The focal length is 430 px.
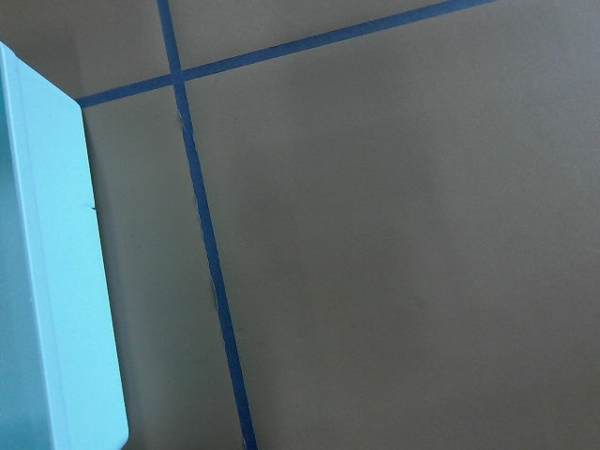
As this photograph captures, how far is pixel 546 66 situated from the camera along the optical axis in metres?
0.354

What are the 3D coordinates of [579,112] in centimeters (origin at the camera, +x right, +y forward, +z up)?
(22.5, 34.9, 9.0)

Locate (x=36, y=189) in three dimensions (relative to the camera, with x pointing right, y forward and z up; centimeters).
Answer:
(-18.1, 29.5, 2.3)

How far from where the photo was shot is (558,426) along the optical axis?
33.6 cm

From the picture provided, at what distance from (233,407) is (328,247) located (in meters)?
0.155

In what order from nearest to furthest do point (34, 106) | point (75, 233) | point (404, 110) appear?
point (34, 106), point (75, 233), point (404, 110)

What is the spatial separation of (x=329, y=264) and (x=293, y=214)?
0.052m

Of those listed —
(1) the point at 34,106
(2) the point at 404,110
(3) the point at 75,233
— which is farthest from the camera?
(2) the point at 404,110

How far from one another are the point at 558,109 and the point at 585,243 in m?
0.110

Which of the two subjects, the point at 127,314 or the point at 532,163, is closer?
the point at 532,163

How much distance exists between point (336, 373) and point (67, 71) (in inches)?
14.12

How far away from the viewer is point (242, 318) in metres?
0.366

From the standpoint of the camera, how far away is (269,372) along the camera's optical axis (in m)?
0.361

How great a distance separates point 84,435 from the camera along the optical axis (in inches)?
11.71

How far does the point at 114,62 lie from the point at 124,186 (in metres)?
0.113

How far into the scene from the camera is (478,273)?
0.349 meters

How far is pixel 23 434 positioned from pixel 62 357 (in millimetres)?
151

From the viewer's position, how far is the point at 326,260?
14.25 inches

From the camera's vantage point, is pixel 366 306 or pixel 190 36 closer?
pixel 366 306

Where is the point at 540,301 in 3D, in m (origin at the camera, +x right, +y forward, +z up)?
(0.190, 0.344, -0.062)

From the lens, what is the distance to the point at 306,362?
14.10 inches

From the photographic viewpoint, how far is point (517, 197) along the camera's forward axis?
0.350 metres

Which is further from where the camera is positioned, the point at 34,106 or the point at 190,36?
the point at 190,36
